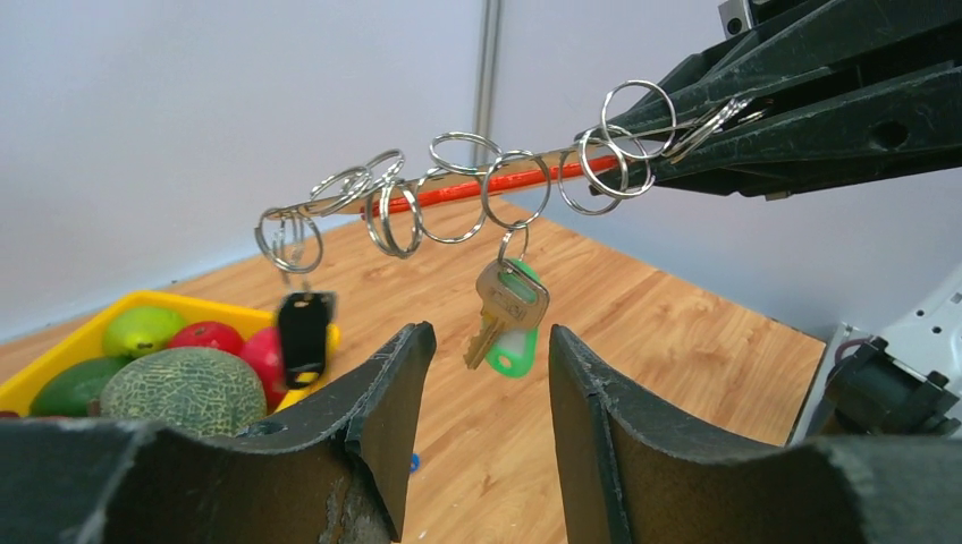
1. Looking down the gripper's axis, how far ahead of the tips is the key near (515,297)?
about 0.013 metres
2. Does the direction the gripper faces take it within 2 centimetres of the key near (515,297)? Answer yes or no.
yes
